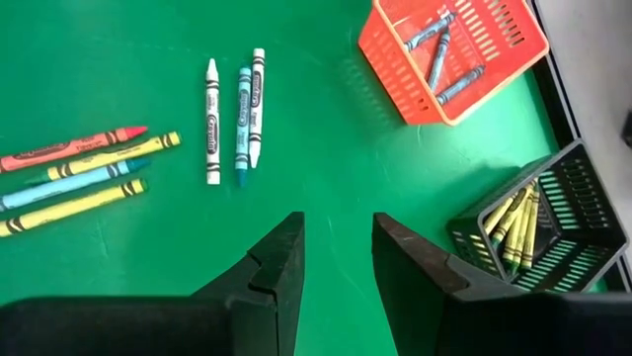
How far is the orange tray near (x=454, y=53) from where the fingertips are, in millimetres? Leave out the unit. 288
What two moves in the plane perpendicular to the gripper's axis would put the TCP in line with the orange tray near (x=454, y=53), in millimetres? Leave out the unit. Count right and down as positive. 130, -58
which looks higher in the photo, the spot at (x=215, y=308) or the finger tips the finger tips
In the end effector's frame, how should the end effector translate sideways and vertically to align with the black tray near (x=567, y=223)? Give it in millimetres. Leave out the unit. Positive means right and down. 251, 107
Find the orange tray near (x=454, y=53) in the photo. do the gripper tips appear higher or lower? lower
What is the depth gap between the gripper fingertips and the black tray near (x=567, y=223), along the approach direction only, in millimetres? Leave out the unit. 197
